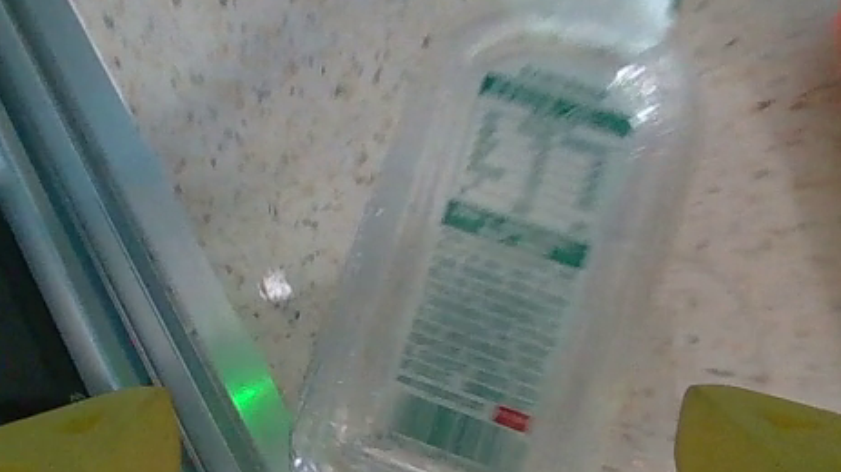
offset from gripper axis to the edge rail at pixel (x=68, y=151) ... 12cm to the left and 3cm down.
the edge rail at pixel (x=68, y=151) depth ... 23cm.
